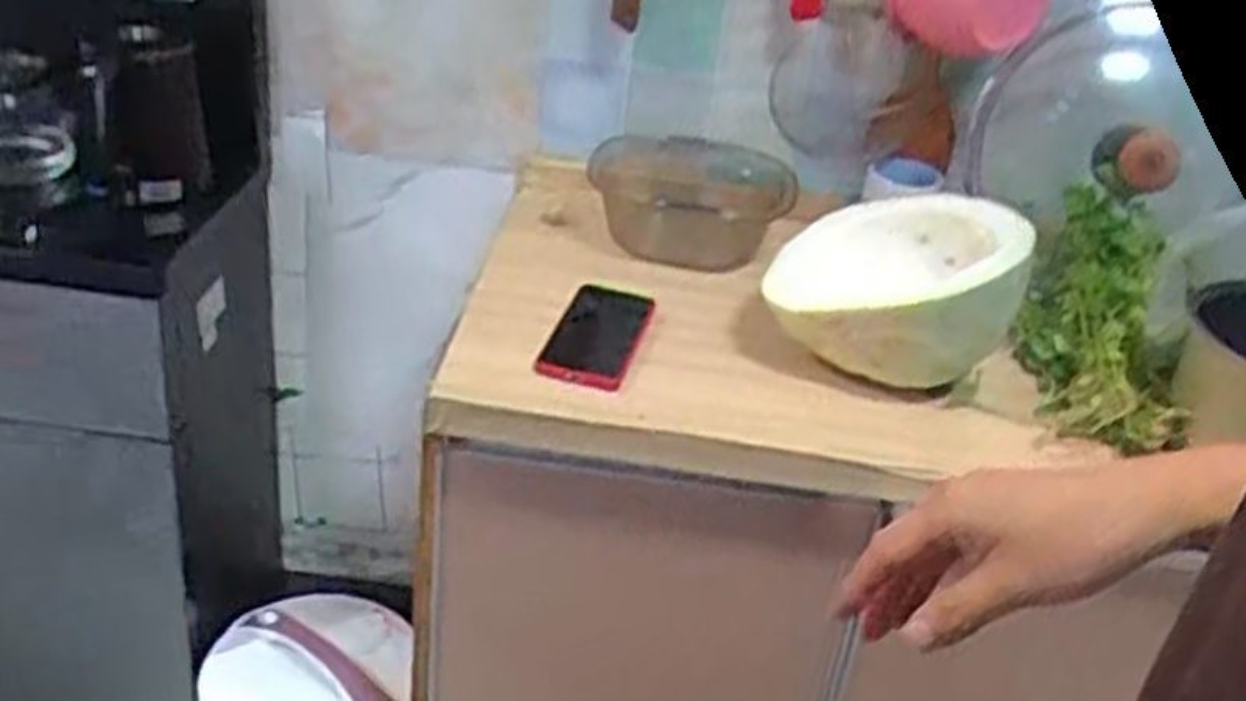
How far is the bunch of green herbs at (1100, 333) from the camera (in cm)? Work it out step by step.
Edge pixels: (1087, 177), (1121, 453)
Actual size ≈ 26.9 cm
Apparent size = √((1121 - 1087)² + (453 - 177)²) = 278 px
Focal length ≈ 1170 px
Depth = focal length × actual size / apparent size = 1170 × 26.9 / 278 = 113.2 cm
